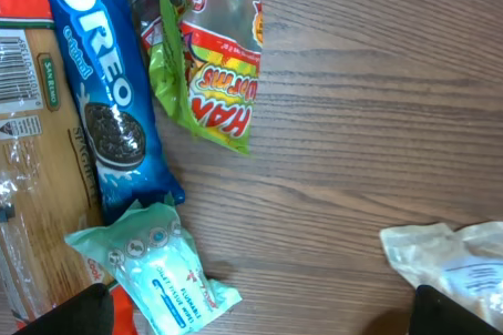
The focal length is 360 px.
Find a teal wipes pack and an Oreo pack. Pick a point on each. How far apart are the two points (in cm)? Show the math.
Teal wipes pack: pixel (143, 249), depth: about 23.6 cm
Oreo pack: pixel (106, 72), depth: about 22.0 cm
Offset across the image: about 11.3 cm
Depth offset = 23.6 - 22.0 = 1.6 cm
Distance = sqrt(offset across the image^2 + depth offset^2) = sqrt(11.3^2 + 1.6^2) = 11.4 cm
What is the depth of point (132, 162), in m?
0.236
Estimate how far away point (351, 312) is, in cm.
35.0
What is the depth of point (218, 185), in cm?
29.1
